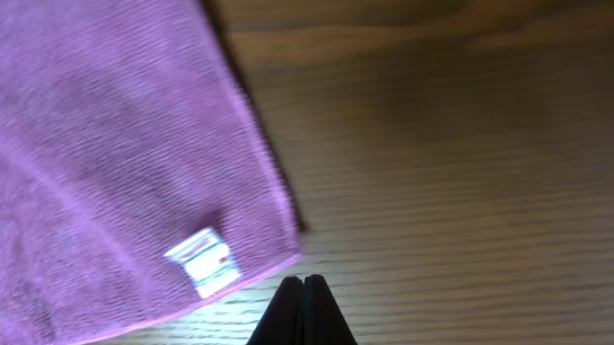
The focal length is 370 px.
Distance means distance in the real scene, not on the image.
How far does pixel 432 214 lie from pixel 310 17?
0.104m

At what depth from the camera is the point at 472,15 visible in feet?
0.515

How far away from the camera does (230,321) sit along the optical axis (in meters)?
0.180

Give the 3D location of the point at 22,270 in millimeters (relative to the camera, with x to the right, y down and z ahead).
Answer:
(-143, 49, 180)

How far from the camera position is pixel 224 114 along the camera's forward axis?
164 mm

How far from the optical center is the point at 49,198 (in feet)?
0.582

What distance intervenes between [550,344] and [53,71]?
256 millimetres

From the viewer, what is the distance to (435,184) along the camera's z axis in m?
0.166

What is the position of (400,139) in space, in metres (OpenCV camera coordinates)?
(0.042, -0.015, 0.165)

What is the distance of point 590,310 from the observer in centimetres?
16.6

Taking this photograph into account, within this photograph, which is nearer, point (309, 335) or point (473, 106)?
point (309, 335)

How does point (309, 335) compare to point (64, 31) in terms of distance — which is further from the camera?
point (64, 31)

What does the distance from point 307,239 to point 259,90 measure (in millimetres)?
73

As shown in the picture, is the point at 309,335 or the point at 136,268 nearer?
the point at 309,335

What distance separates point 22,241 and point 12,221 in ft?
0.037

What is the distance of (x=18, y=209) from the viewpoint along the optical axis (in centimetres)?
17.9

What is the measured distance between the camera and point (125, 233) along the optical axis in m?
0.169

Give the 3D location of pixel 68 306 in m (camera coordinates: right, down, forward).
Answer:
(-0.119, 0.067, 0.180)

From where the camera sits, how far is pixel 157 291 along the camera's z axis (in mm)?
171

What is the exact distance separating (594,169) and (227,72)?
6.54 inches

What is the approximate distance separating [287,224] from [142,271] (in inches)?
2.84
